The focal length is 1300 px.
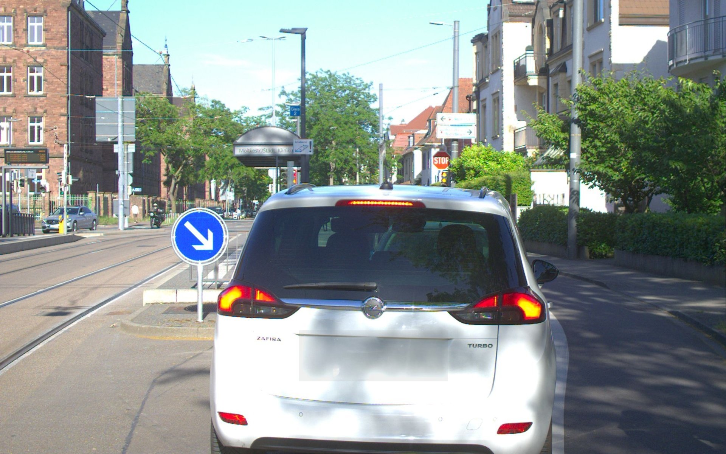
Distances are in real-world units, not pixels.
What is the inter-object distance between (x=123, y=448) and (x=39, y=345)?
6414 mm

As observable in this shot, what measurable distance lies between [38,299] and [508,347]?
15308 mm

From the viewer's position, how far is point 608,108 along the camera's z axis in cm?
3390

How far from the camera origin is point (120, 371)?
38.9 ft

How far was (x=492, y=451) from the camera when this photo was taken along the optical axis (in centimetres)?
618

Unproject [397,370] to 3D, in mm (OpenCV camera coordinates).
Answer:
(176, 708, 6246)

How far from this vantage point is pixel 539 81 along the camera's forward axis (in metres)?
63.6

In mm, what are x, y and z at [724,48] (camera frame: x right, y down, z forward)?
(10366, -4916, 36913)

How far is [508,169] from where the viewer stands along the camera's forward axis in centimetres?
5009

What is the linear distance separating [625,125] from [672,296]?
1204cm

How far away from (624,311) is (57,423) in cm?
1202

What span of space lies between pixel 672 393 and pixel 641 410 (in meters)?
1.17

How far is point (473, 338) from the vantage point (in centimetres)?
622

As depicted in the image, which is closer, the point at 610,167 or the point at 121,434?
the point at 121,434

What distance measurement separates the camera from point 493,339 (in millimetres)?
6238

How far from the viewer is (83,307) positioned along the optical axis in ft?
62.2

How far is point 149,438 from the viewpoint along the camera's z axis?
8.45m

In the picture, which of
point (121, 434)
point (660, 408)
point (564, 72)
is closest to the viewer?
point (121, 434)

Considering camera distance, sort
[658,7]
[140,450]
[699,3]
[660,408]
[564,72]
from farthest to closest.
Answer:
[564,72], [658,7], [699,3], [660,408], [140,450]

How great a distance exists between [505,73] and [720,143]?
1676 inches

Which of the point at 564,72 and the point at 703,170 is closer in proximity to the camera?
the point at 703,170

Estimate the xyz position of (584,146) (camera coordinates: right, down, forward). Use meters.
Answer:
(5.98, -2.02, 34.59)

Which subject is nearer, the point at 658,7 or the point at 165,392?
the point at 165,392
